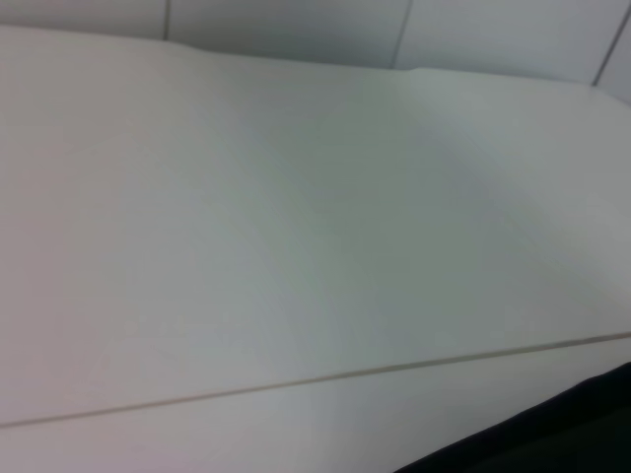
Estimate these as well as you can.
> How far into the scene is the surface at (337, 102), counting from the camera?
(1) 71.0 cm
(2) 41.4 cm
1
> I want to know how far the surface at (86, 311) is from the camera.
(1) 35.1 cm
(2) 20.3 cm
1
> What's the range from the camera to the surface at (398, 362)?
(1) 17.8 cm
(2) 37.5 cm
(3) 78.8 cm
2
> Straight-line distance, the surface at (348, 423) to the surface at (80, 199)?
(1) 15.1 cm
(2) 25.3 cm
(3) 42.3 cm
2
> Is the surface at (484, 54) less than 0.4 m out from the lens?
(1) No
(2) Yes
1
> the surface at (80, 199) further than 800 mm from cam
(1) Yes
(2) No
2
